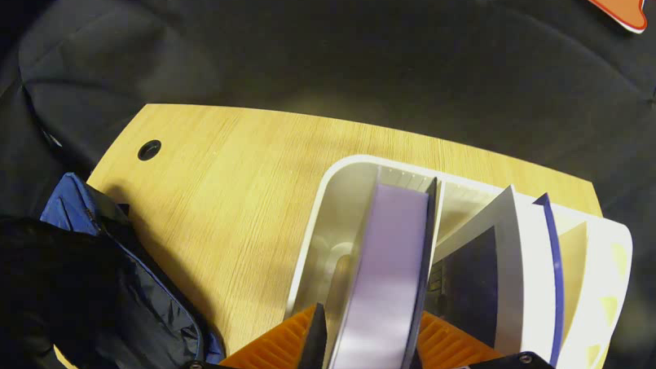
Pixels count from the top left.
In this image, the depth of the schoolbag @ (154, 320) is roughly 23.9 cm.
Measured from the camera, the table @ (228, 182) is 38.8 cm away.
The Euclidean distance from the schoolbag @ (154, 320) to the lilac book @ (381, 263) measures 32.7 cm.
Out of the lilac book @ (381, 263) and pixel (537, 75), the one further from the camera is pixel (537, 75).
As the crow flies, pixel (547, 150) to the table @ (228, 182) is 57.7 cm.
